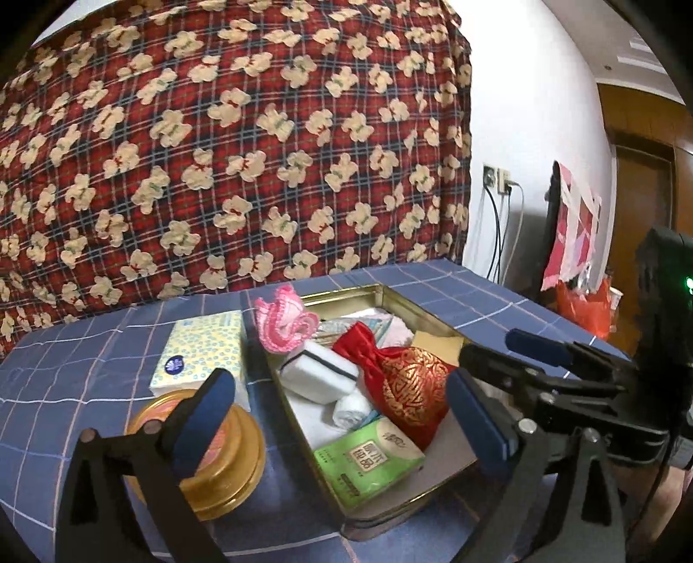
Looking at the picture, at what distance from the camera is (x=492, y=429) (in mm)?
67

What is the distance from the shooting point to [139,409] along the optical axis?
21.1cm

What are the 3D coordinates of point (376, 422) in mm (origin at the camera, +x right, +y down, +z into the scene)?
(28, 96, 184)

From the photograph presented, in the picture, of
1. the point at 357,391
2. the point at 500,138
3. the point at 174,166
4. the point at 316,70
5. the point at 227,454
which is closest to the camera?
the point at 227,454

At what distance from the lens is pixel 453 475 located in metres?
0.125

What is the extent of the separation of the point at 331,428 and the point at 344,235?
0.446 m

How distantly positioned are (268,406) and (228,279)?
0.338 meters

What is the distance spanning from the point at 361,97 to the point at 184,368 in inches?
23.33

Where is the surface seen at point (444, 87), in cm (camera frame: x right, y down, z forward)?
(28.2, -55.9, 50.2)

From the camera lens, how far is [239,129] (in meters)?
0.382

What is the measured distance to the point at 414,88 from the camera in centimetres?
47.1

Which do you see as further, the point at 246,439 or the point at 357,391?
the point at 357,391

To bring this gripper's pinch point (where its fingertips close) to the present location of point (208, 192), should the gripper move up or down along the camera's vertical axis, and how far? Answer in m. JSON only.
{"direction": "up", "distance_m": 0.220}

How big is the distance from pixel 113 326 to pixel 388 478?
1.636 feet

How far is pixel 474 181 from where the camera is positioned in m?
0.693

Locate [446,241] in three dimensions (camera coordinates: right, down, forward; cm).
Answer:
(30.0, -15.3, 68.8)

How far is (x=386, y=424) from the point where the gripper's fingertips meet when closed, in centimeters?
8.8

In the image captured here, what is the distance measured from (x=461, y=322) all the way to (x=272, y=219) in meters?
0.397

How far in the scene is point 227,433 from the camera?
152mm

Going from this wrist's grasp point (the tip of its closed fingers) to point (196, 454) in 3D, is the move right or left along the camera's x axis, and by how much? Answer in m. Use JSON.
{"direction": "left", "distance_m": 0.050}

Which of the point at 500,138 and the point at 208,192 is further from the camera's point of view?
the point at 500,138

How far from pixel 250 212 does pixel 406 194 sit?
36.9cm

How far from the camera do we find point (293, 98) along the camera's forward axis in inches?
15.80

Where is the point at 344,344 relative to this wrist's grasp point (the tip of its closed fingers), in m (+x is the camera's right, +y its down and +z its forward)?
(0.004, 0.006, 0.087)

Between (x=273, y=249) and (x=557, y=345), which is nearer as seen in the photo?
(x=557, y=345)

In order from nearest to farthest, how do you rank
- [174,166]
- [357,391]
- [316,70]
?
[357,391], [174,166], [316,70]

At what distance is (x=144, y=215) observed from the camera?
1.193ft
